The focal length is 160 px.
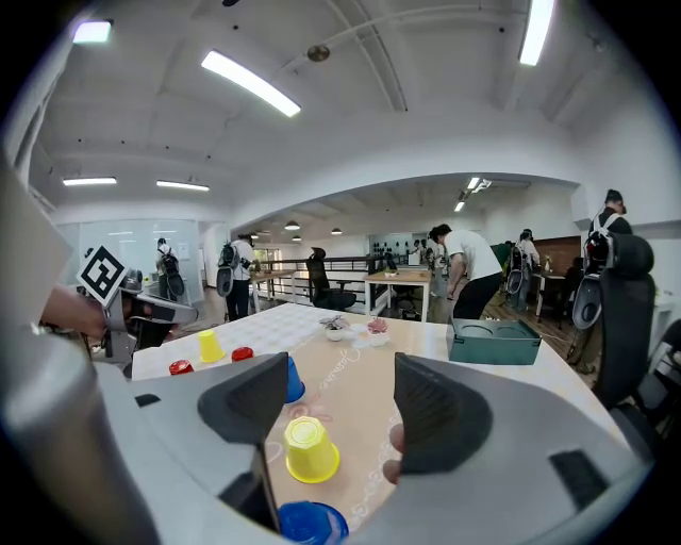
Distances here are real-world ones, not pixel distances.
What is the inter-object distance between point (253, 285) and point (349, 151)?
277.4cm

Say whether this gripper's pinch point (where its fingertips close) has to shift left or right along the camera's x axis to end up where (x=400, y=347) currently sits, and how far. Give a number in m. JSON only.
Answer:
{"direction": "right", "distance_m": 0.186}

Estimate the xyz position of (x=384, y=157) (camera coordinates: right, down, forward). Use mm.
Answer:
(690, -1864, 2092)

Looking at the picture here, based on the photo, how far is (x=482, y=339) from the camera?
295 mm

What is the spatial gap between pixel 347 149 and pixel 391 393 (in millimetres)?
3207

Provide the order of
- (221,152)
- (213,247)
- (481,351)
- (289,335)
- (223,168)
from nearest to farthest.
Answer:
(481,351)
(289,335)
(221,152)
(223,168)
(213,247)

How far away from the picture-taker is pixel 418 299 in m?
3.21

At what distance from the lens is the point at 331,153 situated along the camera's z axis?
2.50 meters

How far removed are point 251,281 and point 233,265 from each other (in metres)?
0.38

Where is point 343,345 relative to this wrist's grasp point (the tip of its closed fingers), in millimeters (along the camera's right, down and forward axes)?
(17, 155, 366)

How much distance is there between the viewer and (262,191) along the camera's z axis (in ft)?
11.55

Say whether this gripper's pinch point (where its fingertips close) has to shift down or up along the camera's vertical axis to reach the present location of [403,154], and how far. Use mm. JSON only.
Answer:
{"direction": "up", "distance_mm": 1875}

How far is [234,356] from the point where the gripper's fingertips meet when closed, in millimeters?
305

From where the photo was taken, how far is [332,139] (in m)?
2.44

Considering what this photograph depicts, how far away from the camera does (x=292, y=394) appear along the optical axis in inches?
10.32

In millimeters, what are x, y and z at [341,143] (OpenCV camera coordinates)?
(20, -2399, 2373)

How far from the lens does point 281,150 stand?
300.2cm

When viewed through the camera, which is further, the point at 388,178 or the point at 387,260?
the point at 387,260

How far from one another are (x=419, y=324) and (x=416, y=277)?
4.675ft

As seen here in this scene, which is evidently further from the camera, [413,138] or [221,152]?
[221,152]

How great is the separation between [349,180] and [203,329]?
3409 millimetres

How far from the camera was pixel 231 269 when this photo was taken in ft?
7.16

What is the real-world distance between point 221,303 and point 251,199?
284.0 cm

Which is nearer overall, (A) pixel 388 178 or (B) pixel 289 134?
(A) pixel 388 178

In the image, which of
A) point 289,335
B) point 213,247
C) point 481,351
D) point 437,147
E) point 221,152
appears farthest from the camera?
point 213,247

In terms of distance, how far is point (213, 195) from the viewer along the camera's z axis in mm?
3650

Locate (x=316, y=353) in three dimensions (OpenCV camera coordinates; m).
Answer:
(-0.066, 0.217, 0.430)
